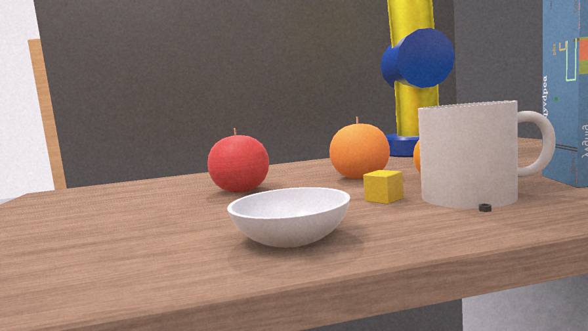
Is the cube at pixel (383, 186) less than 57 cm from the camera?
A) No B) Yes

B) Yes

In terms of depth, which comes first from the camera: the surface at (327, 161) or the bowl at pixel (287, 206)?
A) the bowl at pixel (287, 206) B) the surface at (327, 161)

A) the bowl at pixel (287, 206)

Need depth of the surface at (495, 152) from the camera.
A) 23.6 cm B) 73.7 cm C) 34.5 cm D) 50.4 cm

C) 34.5 cm

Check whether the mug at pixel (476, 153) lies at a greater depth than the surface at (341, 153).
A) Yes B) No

B) No

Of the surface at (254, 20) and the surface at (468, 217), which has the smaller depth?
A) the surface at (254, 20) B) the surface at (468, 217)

B) the surface at (468, 217)

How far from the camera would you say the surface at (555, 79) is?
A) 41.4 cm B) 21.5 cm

A) 41.4 cm

